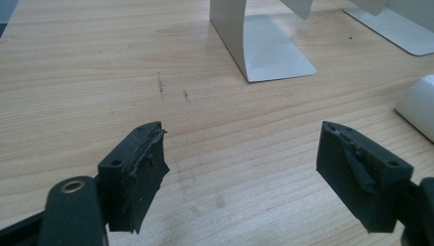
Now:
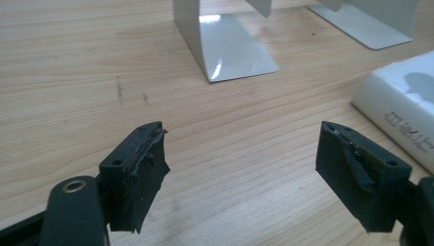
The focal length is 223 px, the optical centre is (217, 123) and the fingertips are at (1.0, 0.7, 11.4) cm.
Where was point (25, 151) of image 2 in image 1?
[76, 139]
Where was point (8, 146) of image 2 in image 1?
[61, 133]
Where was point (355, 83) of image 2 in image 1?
[398, 89]
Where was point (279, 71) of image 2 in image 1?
[317, 74]
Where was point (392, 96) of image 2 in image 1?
out of view
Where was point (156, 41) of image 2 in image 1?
[193, 40]
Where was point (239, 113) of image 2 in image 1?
[278, 114]
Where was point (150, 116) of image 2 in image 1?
[192, 112]
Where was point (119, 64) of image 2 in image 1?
[159, 60]
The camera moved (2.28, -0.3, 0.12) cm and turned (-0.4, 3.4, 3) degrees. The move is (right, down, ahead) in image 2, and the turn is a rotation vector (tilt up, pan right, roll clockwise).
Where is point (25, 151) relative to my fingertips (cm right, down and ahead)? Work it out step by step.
In image 1: (76, 139)
Lens distortion: small
With the camera's turn undone = (76, 139) rotated by (0.4, -3.4, -3) degrees = (58, 146)
Disparity in x = 58 - 25 = 33 px
Pixels from centre = 58 - 217 = -159 px
Depth = (focal length × move right - pixels from centre × move ahead) / disparity = (223 × 2.28 - (-159) × 0.12) / 33 = (508.44 - (-19.08)) / 33 = 527.52 / 33 = 16.0 cm
Right of the camera ≈ -14.0 cm
Down from the camera ≈ 2.0 cm
From the fingertips = (right, down, depth) - fingertips = (-14.0, 2.0, 16.0) - (1.0, 0.7, 11.4) = (-15.0, 1.3, 4.6) cm
Would the fingertips close on that exact spot? no
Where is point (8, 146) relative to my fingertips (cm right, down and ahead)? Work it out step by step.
In image 1: (61, 133)
Lens distortion: small
With the camera's turn undone = (61, 133) rotated by (0.4, -3.4, -3) degrees = (41, 141)
Disparity in x = 41 - 8 = 33 px
Pixels from centre = 41 - 217 = -176 px
Depth = (focal length × move right - pixels from centre × move ahead) / disparity = (223 × 2.28 - (-176) × 0.12) / 33 = (508.44 - (-21.12)) / 33 = 529.56 / 33 = 16.0 cm
Right of the camera = (x - centre x) × depth / focal length = (8 - 217) × 16.0 / 223 = -15.0 cm
Down from the camera = (y - centre y) × depth / focal length = (146 - 123) × 16.0 / 223 = 1.7 cm
From the fingertips = (right, down, depth) - fingertips = (-15.0, 1.7, 16.0) - (1.0, 0.7, 11.4) = (-16.0, 1.0, 4.6) cm
Would the fingertips close on that exact spot? no
